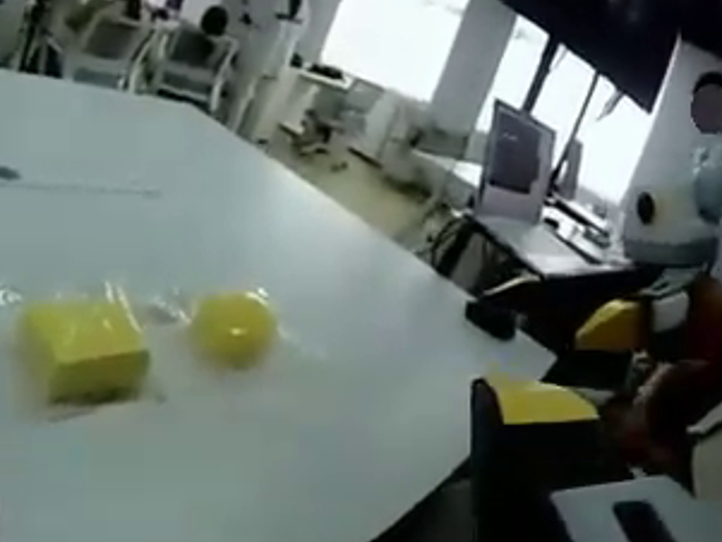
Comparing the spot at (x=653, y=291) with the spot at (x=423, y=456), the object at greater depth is the spot at (x=423, y=456).
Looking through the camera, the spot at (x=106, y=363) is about 347 mm away.
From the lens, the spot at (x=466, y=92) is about 4934 mm away.
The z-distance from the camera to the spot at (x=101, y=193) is 645 mm.
